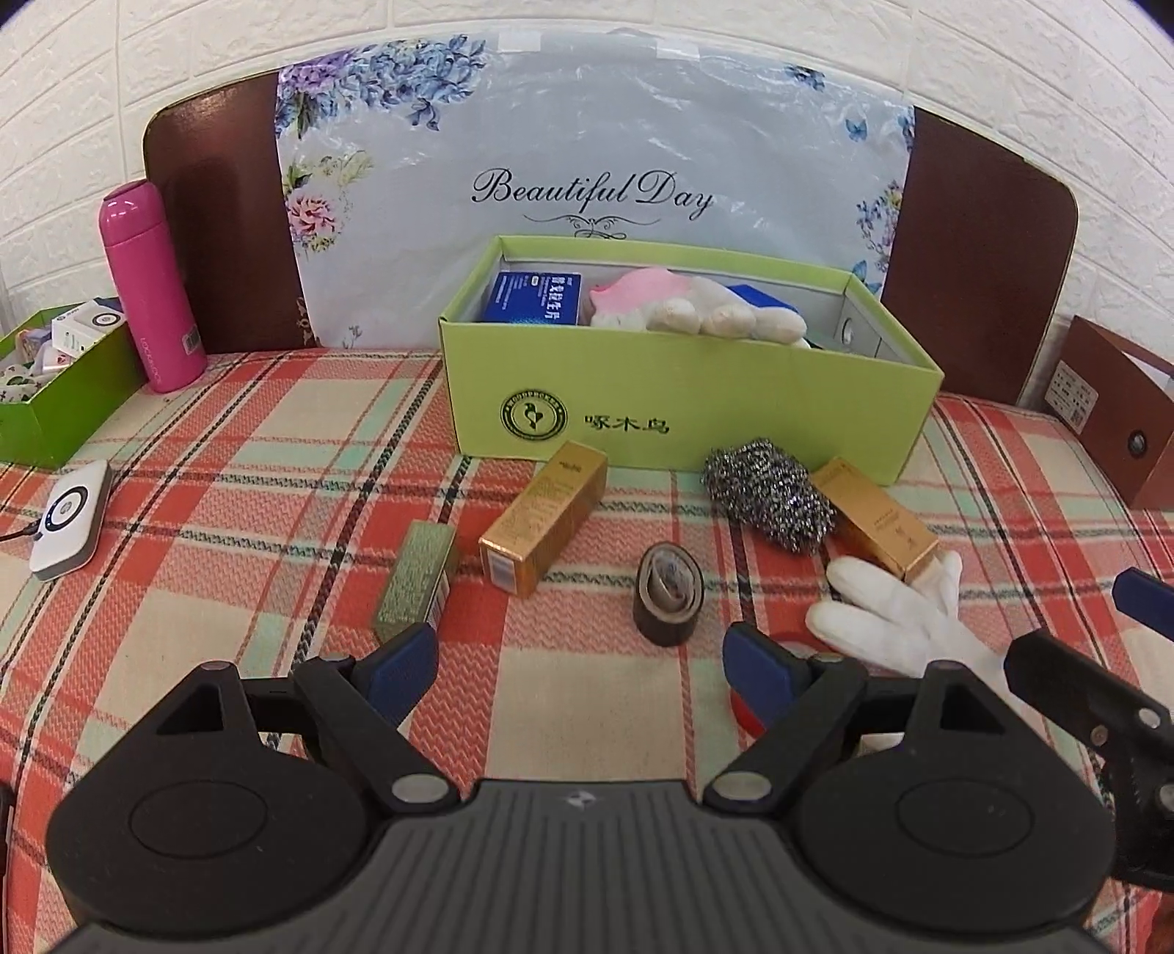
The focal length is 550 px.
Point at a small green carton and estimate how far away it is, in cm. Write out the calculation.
Location: (415, 584)
Opposite edges: (390, 574), (447, 595)
Apparent size = √((447 − 390)² + (595 − 574)²) = 61 px
Real size ≈ 2.7 cm
Distance = focal length × real size ÷ apparent size = 550 × 2.7 ÷ 61 = 24.3 cm
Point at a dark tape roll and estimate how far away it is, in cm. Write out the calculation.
Location: (668, 593)
Opposite edges: (633, 591), (704, 597)
Apparent size = √((704 − 633)² + (597 − 591)²) = 71 px
Real size ≈ 3.1 cm
Distance = focal length × real size ÷ apparent size = 550 × 3.1 ÷ 71 = 24.0 cm
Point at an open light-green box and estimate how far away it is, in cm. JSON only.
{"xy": [683, 426], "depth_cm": 29.3}
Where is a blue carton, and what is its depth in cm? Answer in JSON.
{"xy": [534, 298], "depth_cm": 32.2}
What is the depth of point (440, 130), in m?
0.32
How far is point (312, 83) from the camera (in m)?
0.28
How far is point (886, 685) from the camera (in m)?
0.08
